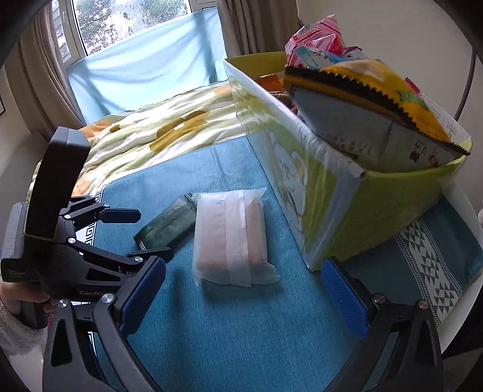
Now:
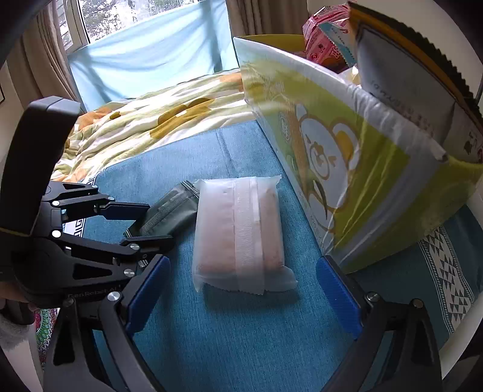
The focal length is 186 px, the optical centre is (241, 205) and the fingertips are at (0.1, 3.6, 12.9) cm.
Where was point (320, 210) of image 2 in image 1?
[294, 216]
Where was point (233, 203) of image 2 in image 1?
[224, 213]
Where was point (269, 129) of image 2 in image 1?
[255, 146]
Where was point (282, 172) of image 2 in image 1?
[268, 183]
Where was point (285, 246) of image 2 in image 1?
[268, 246]
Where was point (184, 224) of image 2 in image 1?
[187, 230]
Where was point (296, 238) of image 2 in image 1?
[279, 239]
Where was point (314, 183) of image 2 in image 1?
[288, 194]
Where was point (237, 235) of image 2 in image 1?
[228, 238]
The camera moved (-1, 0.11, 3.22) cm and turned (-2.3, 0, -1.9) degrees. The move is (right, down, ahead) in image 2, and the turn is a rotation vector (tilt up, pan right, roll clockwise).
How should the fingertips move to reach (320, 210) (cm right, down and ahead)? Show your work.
In image 1: (294, 216)
Lens distortion: too large to triangulate
Depth by eye ~ 12.1 cm
Right of the camera ~ 5.4 cm
Down from the camera ~ 0.3 cm
Offset = (right, down, depth) - fingertips = (5.4, 0.3, 12.1) - (0.1, 3.6, 12.9) = (5.3, -3.3, -0.8) cm
Would closing now pinch that exact spot? no
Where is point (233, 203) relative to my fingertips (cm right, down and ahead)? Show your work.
In image 1: (224, 213)
Lens distortion: small
Corrected for the turn = (224, 213) rotated by (2.3, 0, 1.9) degrees = (224, 205)
Disparity in x = 224 - 233 = -9 px, too small to triangulate
Depth by eye ~ 14.3 cm
Right of the camera = (x - centre x) * depth / focal length = (233 - 241) * 14.3 / 186 = -0.6 cm
Down from the camera = (y - centre y) * depth / focal length = (203 - 205) * 14.3 / 186 = -0.2 cm
Offset = (right, down, depth) - fingertips = (-0.6, -0.2, 14.3) - (0.1, 3.6, 12.9) = (-0.7, -3.8, 1.4) cm
Would closing now pinch that exact spot? no
